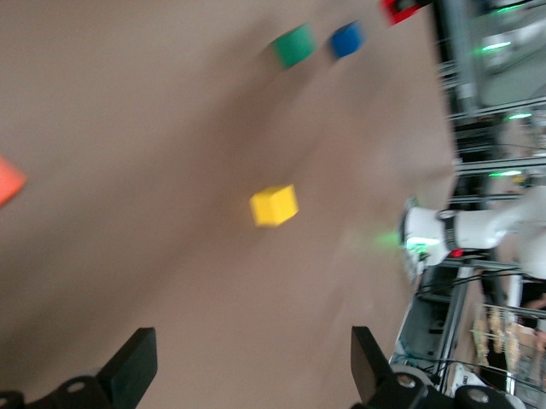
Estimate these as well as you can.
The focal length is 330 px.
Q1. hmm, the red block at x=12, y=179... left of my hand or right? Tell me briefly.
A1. Relative to the gripper, the red block at x=12, y=179 is on the left.

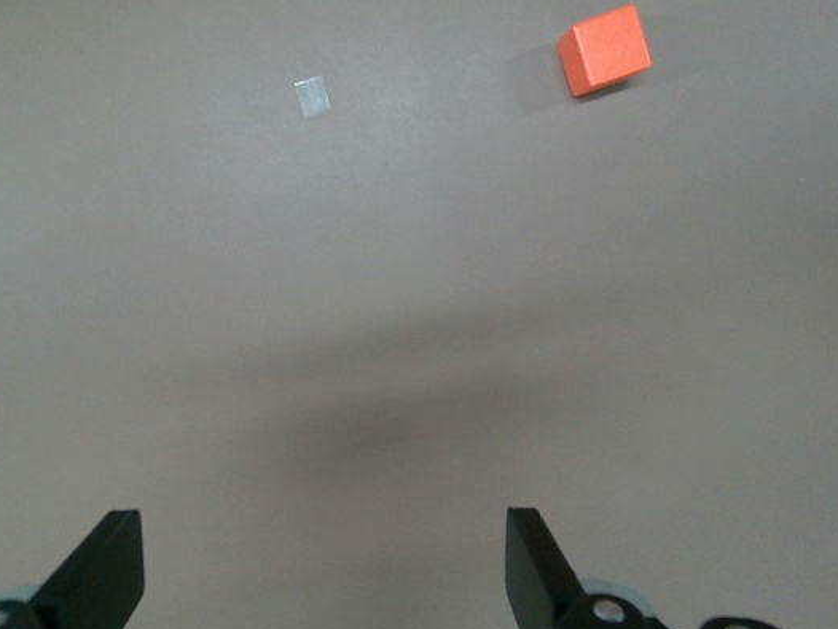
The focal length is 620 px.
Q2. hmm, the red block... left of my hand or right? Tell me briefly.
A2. Relative to the gripper, the red block is on the right.

